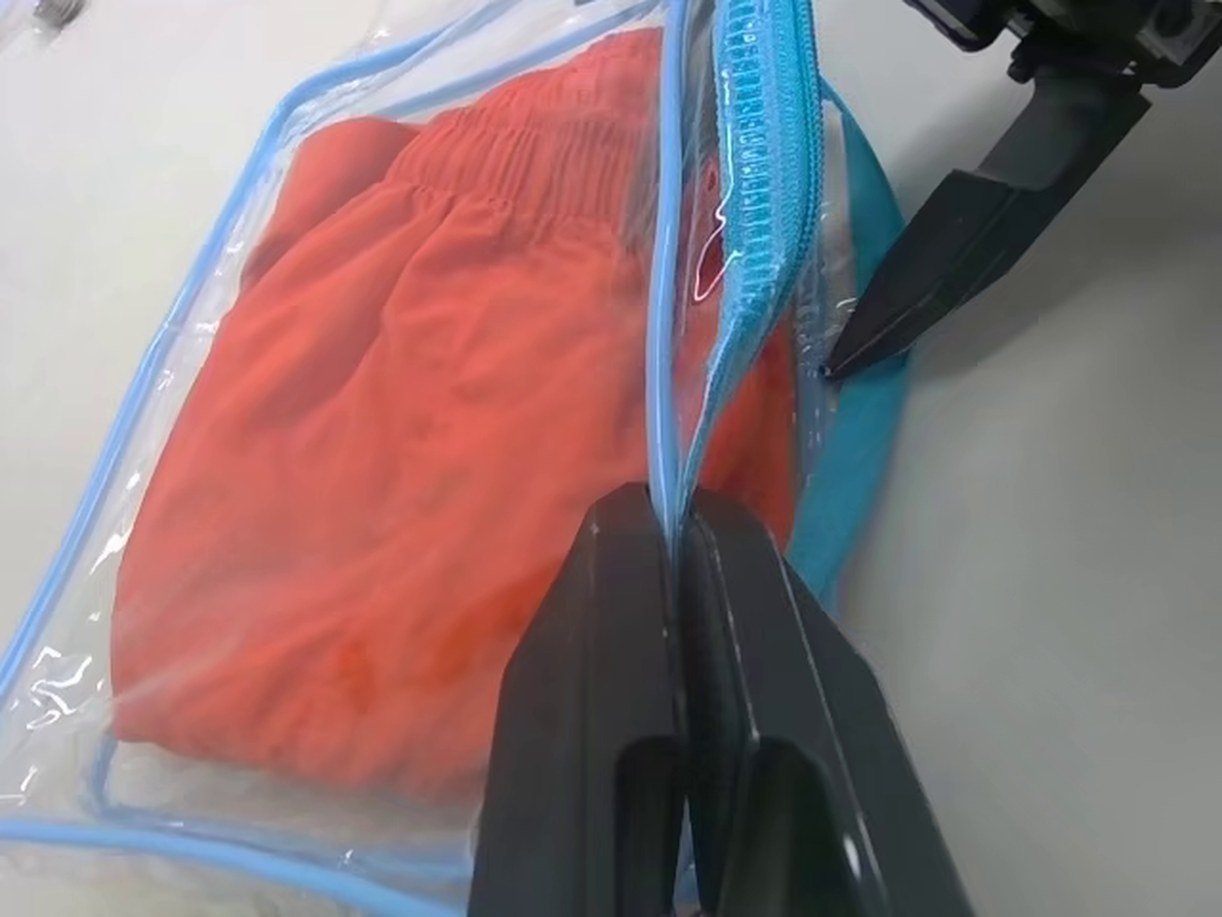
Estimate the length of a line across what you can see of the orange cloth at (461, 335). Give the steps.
Actual span ≈ 16.6 cm
Edges: (267, 768), (590, 49)
Apparent span = √((590 − 267)² + (768 − 49)²) = 788 px
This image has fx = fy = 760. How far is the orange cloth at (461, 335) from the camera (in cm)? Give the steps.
Depth = focal length × actual span ÷ apparent span = 760 × 16.6 ÷ 788 = 16.0 cm
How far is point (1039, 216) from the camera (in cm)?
14.9
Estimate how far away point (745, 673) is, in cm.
6.2
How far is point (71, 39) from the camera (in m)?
0.546
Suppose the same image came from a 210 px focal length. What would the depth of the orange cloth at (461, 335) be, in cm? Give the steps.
Depth = focal length × actual span ÷ apparent span = 210 × 16.6 ÷ 788 = 4.4 cm
